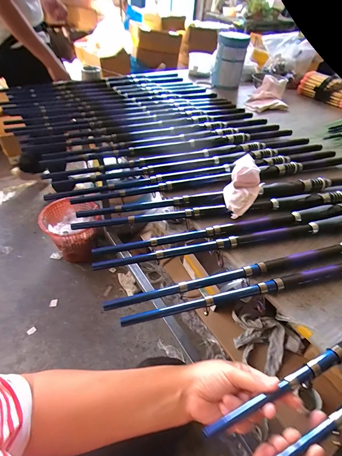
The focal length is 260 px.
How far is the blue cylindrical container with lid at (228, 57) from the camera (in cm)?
110.6
